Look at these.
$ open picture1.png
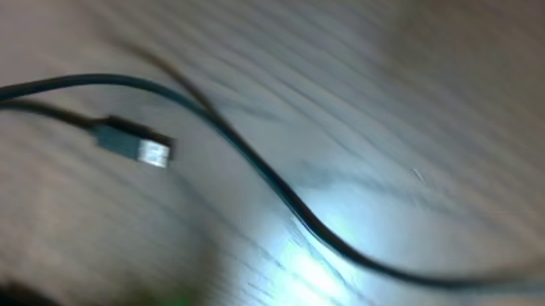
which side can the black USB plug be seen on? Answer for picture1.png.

left

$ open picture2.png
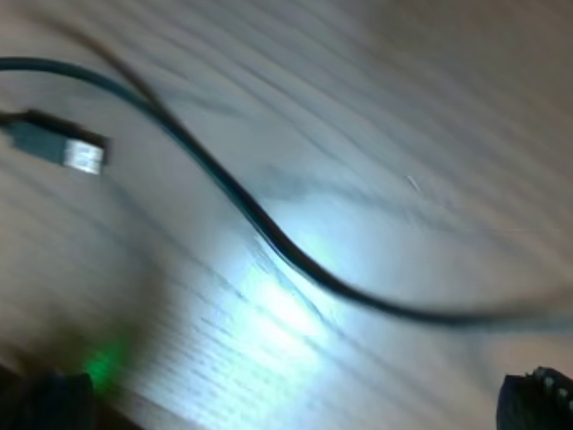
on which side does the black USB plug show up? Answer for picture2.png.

left

